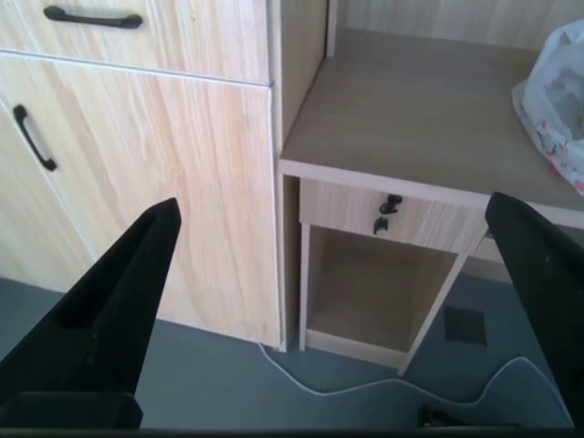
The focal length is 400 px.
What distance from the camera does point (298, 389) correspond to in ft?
3.163

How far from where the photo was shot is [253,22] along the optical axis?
42.3 centimetres

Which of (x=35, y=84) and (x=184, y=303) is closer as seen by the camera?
(x=35, y=84)

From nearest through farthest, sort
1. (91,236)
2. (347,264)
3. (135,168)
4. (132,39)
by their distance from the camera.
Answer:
1. (132,39)
2. (135,168)
3. (91,236)
4. (347,264)

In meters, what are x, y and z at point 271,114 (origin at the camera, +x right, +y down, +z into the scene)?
(-0.026, -0.130, 0.504)

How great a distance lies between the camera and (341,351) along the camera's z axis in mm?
996

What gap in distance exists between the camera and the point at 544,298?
10.0 cm

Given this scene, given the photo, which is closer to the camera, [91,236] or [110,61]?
[110,61]

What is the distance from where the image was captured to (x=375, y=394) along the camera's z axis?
95.6 cm

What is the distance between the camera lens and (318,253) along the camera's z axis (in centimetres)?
82.9

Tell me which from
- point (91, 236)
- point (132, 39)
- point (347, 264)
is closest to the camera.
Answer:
point (132, 39)

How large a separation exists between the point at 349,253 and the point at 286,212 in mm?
479

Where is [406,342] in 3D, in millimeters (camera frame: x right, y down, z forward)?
(269, 291, 930)

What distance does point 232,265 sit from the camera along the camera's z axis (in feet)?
2.477

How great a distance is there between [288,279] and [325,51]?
43.1 cm

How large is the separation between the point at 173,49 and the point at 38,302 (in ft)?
3.159

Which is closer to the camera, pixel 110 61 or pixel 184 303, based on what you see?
pixel 110 61

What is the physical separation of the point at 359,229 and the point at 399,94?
0.764ft

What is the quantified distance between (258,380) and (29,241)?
0.618 m

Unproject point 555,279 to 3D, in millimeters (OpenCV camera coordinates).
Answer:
(64, 15, 95)

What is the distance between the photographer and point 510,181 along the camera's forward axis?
0.525m

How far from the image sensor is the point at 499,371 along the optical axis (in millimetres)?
982

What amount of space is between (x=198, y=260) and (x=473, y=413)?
2.397 ft
